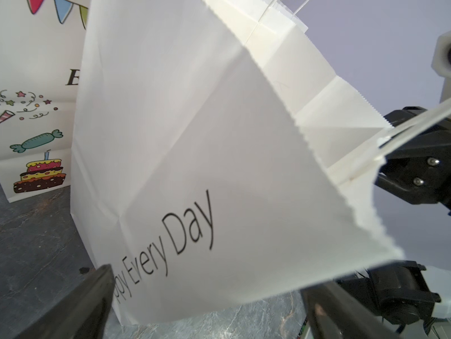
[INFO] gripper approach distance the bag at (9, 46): 69 millimetres
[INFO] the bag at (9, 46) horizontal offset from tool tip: 116 millimetres left
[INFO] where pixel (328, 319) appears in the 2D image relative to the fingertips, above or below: below
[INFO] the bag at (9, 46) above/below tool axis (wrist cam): 97 millimetres up
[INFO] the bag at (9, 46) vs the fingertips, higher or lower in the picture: higher
